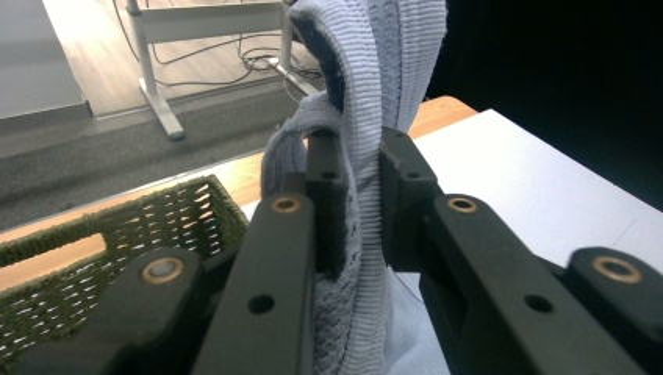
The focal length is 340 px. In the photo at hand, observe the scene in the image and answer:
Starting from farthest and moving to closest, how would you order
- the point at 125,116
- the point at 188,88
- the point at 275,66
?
the point at 275,66, the point at 188,88, the point at 125,116

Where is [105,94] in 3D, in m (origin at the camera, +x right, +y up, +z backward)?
(-1.054, 0.435, -1.571)

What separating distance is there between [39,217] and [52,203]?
0.197ft

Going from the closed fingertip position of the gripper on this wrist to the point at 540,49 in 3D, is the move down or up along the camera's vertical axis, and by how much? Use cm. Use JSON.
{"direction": "up", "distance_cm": 43.2}

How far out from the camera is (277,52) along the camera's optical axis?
86.03 inches

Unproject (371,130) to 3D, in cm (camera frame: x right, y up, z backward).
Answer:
(1.2, 1.7, -10.1)

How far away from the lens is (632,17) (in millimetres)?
829

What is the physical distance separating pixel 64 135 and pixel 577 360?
170.0 cm

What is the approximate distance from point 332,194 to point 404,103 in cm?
5.6

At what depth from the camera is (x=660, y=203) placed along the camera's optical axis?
0.807 metres

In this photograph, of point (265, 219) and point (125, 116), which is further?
point (125, 116)

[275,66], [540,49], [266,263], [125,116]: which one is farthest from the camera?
[275,66]

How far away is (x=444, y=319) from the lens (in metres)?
0.077

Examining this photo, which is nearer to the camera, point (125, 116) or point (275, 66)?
point (125, 116)

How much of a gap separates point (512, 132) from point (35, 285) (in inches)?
27.64

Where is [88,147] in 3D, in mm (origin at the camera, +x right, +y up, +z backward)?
(-945, 156, -1307)

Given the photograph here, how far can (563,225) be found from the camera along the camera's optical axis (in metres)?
0.473

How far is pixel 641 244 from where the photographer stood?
47.0 centimetres

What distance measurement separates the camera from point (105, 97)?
1.552m

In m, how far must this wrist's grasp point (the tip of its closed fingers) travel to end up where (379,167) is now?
0.011

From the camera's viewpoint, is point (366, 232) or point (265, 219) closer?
point (265, 219)

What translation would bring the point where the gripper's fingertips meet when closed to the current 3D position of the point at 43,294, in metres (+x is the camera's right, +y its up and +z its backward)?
(-0.213, -0.082, -0.136)

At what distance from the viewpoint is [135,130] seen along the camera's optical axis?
143.1 cm

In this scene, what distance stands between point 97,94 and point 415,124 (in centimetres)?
157.3

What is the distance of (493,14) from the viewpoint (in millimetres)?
1179

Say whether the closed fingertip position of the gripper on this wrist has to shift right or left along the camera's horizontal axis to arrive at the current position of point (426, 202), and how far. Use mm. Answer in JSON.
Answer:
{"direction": "right", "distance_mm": 19}

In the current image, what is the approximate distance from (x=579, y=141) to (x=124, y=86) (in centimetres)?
188.5
